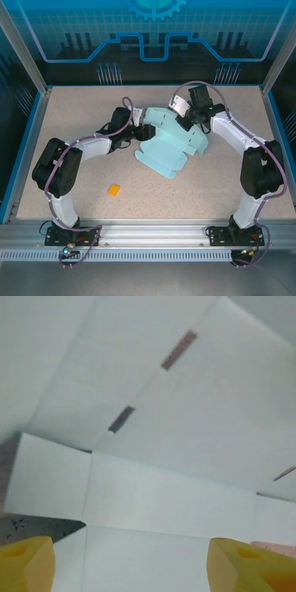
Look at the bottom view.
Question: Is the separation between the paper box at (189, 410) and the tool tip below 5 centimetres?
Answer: no

